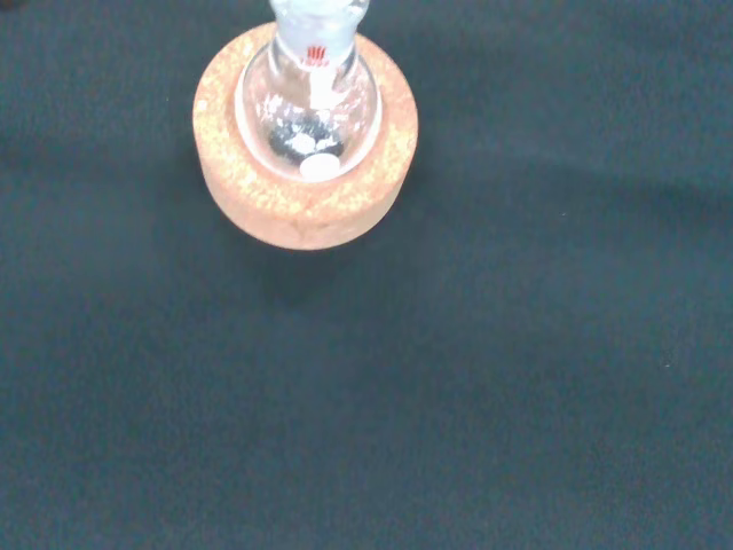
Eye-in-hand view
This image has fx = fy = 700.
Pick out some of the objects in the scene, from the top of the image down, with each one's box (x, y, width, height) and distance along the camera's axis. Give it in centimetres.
clear glass flask: [235, 0, 146, 182]; 22.5 cm
cork ring stand: [192, 23, 226, 227]; 23.3 cm

